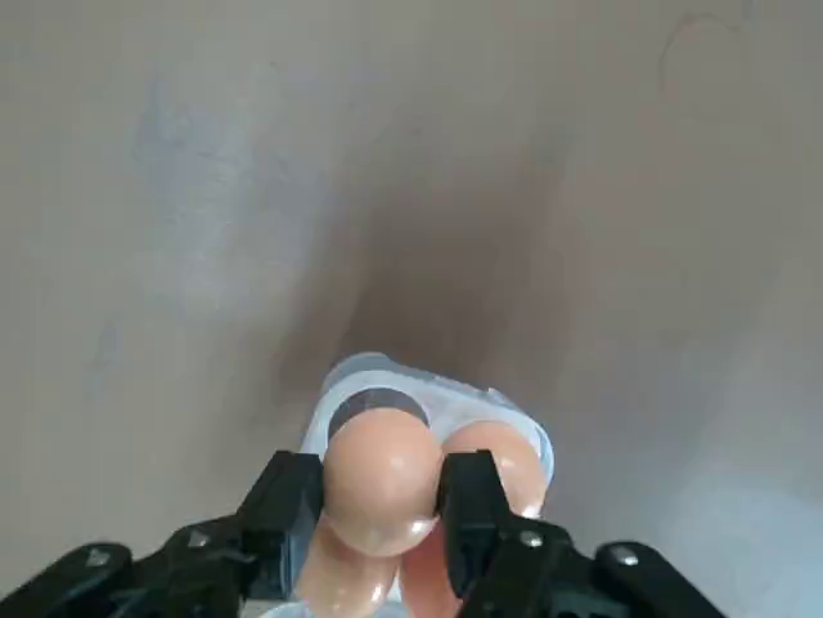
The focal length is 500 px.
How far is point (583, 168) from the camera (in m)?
0.220
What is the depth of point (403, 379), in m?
0.193
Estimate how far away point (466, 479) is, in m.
0.122
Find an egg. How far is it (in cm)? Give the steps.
Position in the image: (383, 456)
Edge pixels: (383, 407), (383, 555)
Apparent size = 555 - 407 = 148 px
True size ≈ 3.9 cm
Depth = focal length × true size / apparent size = 500 × 3.9 / 148 = 13.2 cm
